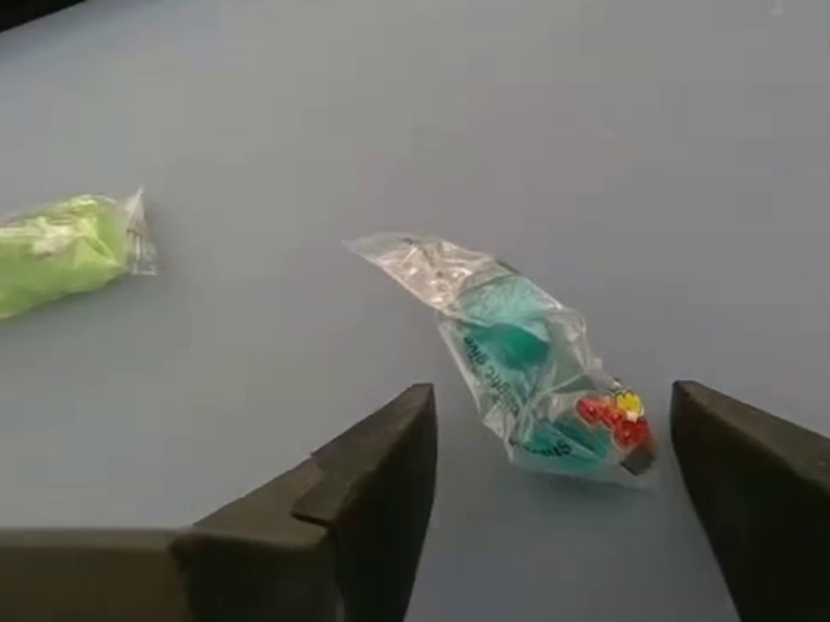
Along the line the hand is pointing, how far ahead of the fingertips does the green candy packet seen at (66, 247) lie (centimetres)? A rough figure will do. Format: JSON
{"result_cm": 4}
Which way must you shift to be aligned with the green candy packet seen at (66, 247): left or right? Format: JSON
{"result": "left"}
